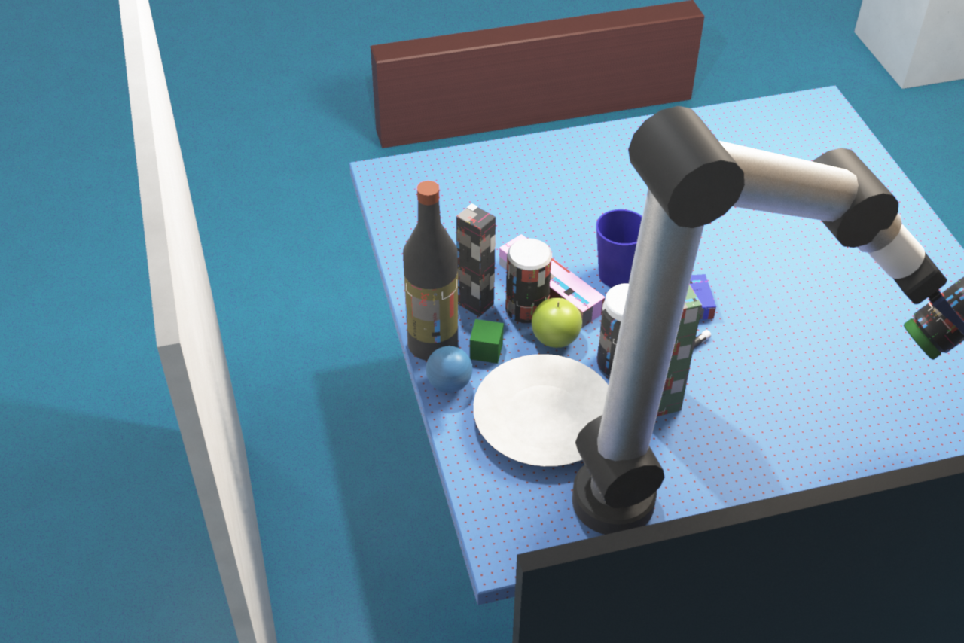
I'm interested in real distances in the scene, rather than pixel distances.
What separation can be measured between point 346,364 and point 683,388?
119.7 centimetres

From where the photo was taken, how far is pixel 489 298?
72.88 inches

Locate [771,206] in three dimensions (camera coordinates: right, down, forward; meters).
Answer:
(0.313, -0.124, 1.316)

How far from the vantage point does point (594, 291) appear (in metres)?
1.84

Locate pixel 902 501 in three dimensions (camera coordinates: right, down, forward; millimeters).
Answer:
(425, 182, 1228)

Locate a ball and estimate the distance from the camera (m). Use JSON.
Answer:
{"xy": [449, 369], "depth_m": 1.705}

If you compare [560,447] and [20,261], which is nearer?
[560,447]

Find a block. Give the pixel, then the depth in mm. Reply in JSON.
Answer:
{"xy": [486, 341], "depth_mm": 1763}

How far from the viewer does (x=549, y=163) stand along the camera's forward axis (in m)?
2.11

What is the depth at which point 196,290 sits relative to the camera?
162.5 cm

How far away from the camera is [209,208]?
3.10 m

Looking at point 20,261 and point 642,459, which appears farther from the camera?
point 20,261

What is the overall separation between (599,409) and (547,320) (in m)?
0.15

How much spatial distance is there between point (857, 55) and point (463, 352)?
233.4 centimetres

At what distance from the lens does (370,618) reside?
229.8cm

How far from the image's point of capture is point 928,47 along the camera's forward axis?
11.106 ft

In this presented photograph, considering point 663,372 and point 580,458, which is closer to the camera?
point 663,372

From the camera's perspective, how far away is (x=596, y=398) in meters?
1.73

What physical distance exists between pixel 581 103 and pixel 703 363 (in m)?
1.68
